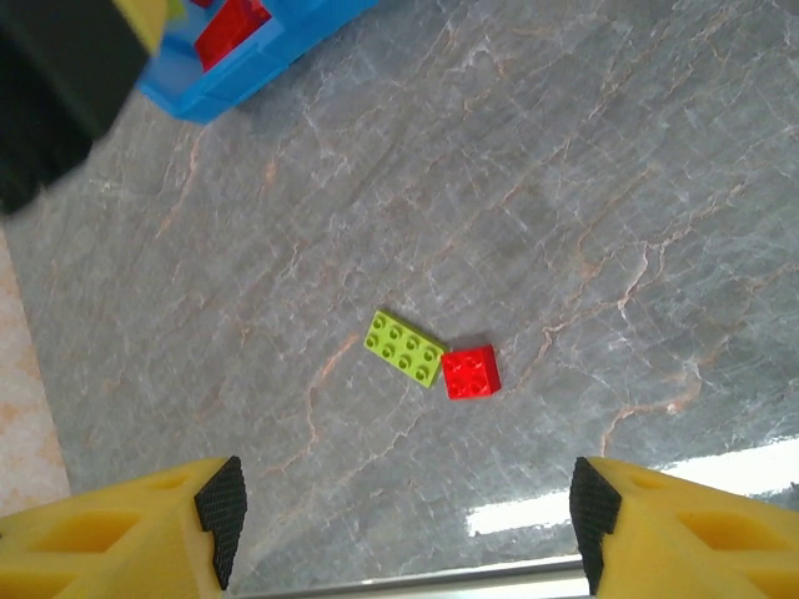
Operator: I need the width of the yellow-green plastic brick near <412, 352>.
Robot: Just about 3.1 centimetres.
